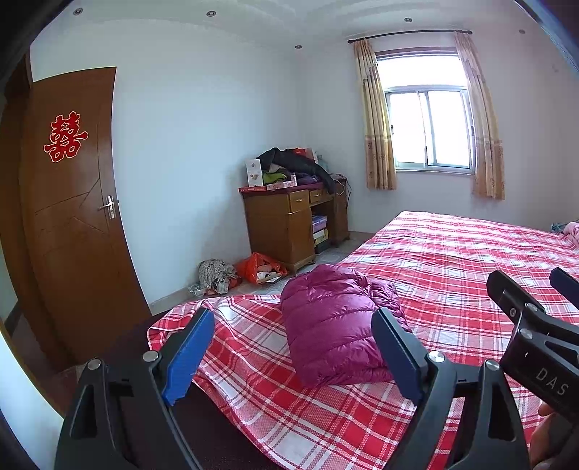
What is the Euclidean distance between point [279, 124] and point [371, 90]? (Unit: centimetres) Round it.
Answer: 115
i need the depth for point [279, 124]
(Unit: centimetres) Round it.
Answer: 224
How far is point [113, 284] from where the picture was taken? (Unit: centimetres) Round it.
Answer: 103
Of the two, point [108, 274] and point [413, 88], which is closest to the camera?
Answer: point [108, 274]
